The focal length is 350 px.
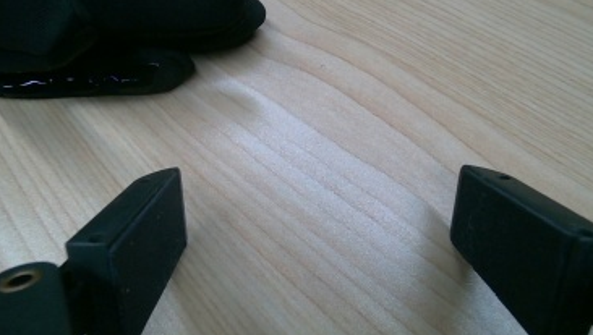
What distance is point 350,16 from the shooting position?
0.149 meters

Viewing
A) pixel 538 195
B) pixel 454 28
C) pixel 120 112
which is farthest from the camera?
pixel 454 28

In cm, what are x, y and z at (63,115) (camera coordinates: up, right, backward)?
(1.8, -8.2, -12.2)

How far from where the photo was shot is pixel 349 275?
0.323 feet

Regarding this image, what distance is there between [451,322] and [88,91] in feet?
0.447

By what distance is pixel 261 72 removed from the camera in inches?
5.24

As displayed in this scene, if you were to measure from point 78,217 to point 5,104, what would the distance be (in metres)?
0.058

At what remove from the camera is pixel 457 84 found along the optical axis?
132 mm

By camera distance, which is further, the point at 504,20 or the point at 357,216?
the point at 504,20

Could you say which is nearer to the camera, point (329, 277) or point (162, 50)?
point (329, 277)

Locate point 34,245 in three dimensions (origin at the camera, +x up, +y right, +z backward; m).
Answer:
(-0.023, -0.076, -0.100)

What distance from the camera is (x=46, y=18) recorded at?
0.105 meters

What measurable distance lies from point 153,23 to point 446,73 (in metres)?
0.108

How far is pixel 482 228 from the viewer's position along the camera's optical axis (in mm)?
80

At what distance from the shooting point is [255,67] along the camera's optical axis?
0.134 meters

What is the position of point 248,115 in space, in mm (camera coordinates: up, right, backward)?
(18, -17, -123)

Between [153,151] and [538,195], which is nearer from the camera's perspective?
[538,195]

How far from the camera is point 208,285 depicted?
0.096 meters

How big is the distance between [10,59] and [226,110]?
0.232 ft

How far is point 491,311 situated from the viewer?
0.095 m

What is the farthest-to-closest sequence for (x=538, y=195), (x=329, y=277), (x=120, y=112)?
1. (x=120, y=112)
2. (x=329, y=277)
3. (x=538, y=195)

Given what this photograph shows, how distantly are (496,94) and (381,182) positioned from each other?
5.9 centimetres

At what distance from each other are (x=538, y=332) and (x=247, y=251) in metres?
0.069
